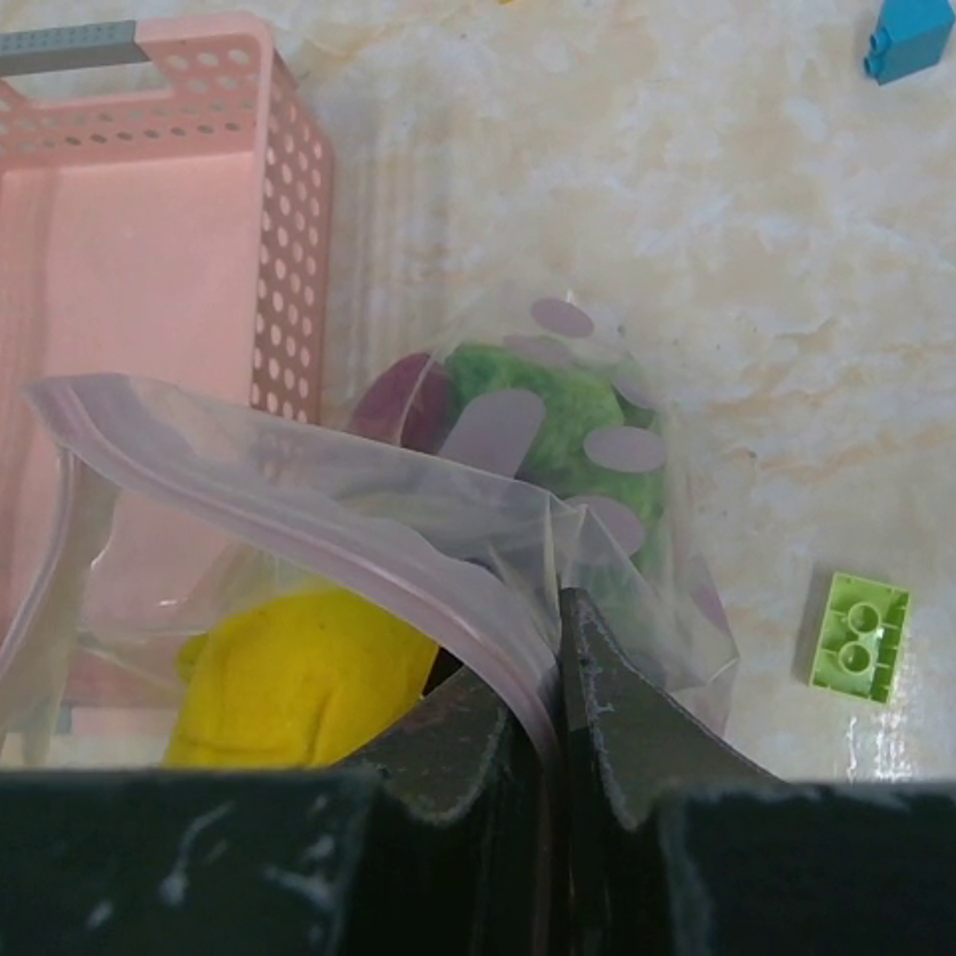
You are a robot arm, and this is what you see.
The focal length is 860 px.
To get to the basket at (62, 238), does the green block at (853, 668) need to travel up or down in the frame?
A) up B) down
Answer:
A
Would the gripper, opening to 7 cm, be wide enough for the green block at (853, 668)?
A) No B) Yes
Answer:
B
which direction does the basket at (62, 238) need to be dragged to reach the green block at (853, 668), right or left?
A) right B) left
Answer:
A
